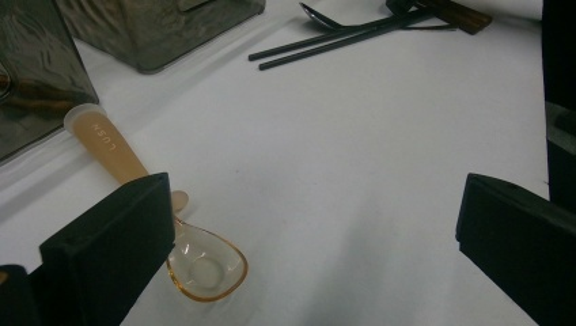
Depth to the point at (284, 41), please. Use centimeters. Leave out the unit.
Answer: 25.9
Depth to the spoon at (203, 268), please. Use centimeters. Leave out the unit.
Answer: 12.9
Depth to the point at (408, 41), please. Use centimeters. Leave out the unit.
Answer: 28.7
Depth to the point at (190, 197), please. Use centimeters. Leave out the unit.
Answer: 15.1
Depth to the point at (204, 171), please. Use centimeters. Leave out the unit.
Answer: 16.1
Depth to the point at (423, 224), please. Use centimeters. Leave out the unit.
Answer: 15.7
